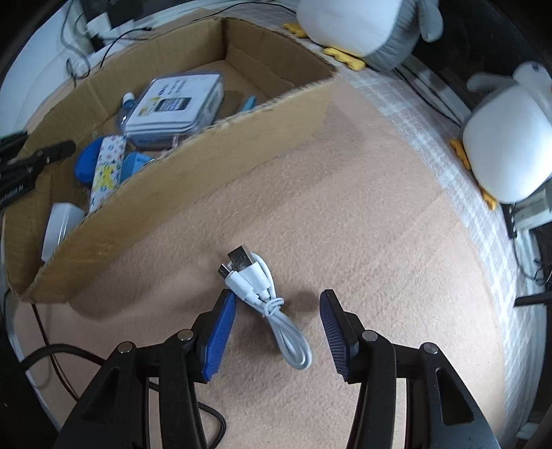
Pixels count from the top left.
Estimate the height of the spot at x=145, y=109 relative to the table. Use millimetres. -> 32 millimeters
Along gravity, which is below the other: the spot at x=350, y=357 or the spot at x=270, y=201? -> the spot at x=270, y=201
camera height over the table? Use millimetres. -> 132 millimeters
